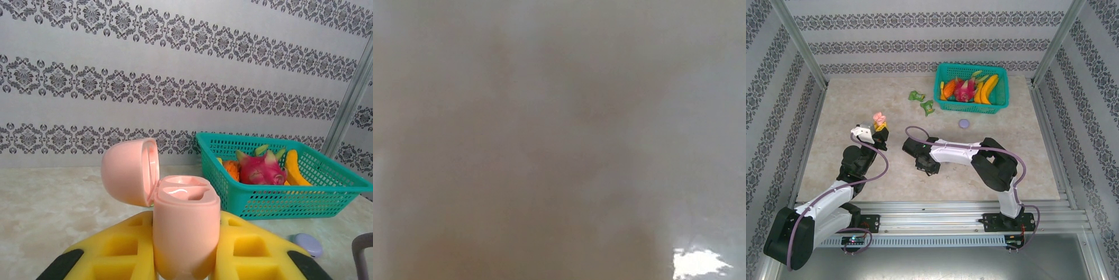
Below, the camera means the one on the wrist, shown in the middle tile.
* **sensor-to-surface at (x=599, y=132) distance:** 3.2 inches.
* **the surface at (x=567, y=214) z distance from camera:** 3.3 inches.
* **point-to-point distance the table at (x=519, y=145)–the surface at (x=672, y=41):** 1.2 inches.
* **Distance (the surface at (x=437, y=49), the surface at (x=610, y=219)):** 1.7 inches.
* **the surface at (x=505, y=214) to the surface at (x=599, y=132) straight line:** 0.9 inches.
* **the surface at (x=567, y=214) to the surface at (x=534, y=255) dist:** 0.4 inches.
